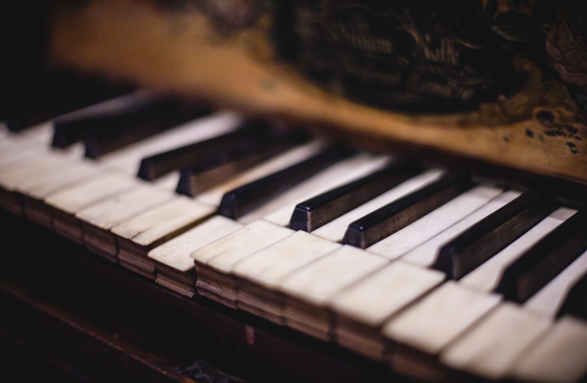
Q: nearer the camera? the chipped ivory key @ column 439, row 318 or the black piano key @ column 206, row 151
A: chipped ivory key
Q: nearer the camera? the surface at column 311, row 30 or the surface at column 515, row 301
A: surface at column 515, row 301
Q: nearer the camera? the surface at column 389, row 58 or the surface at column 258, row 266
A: surface at column 258, row 266
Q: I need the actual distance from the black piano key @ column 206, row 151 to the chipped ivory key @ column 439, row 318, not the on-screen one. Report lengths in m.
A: 0.17
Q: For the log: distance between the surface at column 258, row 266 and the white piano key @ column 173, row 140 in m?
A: 0.14
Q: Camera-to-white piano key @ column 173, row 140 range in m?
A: 0.43
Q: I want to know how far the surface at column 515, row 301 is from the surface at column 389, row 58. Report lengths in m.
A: 0.13
